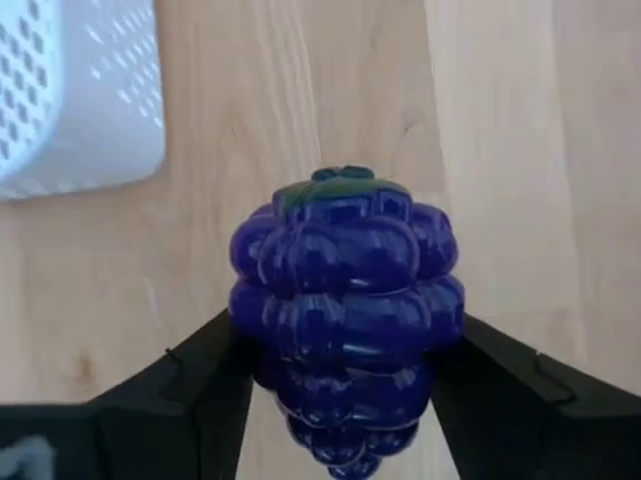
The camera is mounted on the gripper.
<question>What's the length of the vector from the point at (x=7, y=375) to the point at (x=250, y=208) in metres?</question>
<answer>0.133</answer>
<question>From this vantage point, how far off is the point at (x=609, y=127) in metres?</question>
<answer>0.167</answer>
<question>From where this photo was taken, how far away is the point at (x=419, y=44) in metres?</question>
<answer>0.169</answer>
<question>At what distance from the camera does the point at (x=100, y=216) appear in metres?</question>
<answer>0.177</answer>
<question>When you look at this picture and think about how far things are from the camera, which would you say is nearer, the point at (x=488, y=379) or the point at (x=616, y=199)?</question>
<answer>point at (x=488, y=379)</answer>
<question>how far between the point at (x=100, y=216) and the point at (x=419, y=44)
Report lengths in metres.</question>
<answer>0.148</answer>
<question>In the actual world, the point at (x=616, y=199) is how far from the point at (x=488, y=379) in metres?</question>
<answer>0.132</answer>
